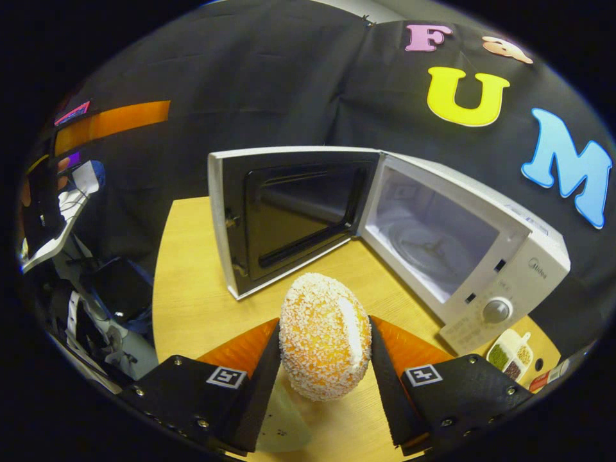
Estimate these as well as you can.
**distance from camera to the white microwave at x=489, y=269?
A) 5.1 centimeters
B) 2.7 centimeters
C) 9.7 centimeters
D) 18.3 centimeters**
D

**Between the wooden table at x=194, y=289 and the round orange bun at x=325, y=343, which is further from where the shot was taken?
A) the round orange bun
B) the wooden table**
B

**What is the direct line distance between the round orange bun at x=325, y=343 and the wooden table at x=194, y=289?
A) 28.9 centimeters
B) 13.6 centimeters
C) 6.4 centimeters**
A

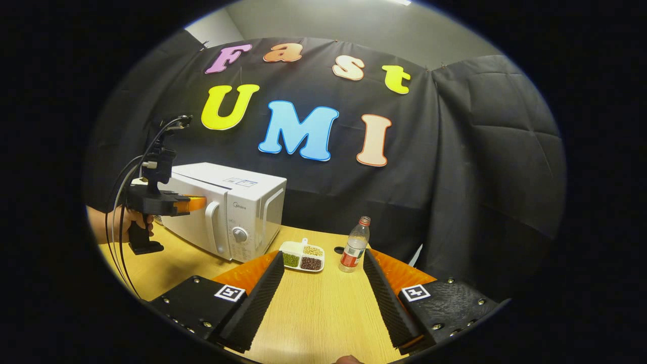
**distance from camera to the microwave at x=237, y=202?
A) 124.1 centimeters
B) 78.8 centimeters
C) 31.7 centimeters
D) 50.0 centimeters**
C

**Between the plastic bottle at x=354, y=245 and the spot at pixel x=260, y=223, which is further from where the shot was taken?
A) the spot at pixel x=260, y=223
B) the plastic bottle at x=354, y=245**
B

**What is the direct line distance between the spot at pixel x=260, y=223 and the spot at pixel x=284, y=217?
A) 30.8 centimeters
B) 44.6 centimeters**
B

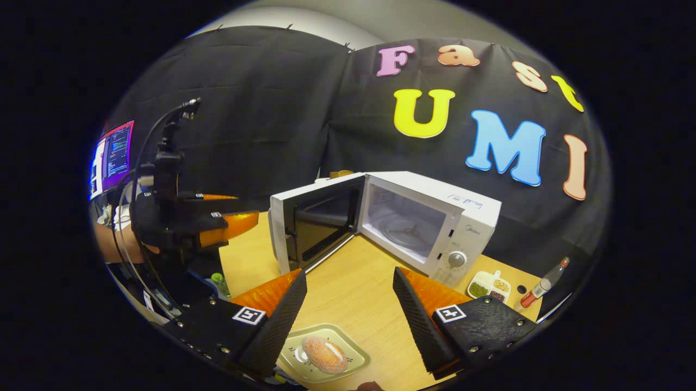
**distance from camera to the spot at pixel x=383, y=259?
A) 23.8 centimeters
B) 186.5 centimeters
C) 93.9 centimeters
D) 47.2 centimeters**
D

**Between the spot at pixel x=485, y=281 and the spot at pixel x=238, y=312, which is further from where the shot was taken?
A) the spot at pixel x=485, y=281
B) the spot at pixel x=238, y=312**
A

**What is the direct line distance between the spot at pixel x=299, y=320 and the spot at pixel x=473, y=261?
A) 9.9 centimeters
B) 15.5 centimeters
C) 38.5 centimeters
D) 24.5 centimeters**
C

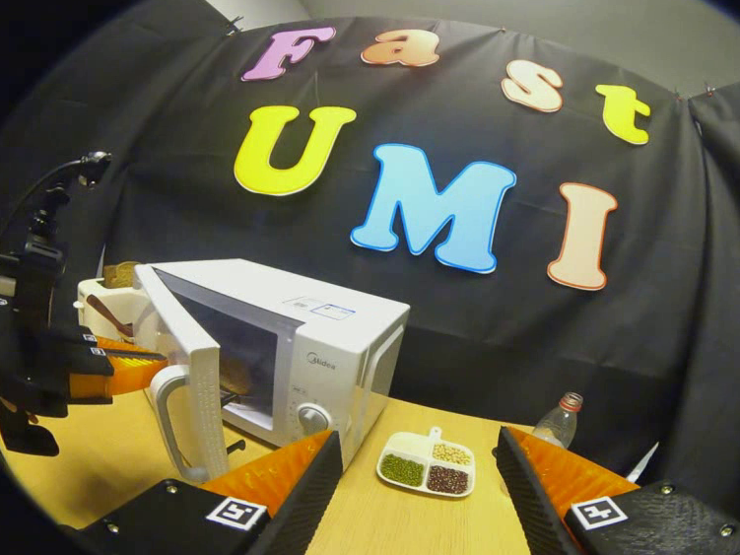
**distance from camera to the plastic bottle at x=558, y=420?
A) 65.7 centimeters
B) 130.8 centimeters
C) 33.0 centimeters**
C

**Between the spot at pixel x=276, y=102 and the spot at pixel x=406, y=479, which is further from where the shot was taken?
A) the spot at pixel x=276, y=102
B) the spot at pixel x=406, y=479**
A

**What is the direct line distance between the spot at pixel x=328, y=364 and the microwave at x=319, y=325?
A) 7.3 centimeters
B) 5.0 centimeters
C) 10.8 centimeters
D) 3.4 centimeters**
B

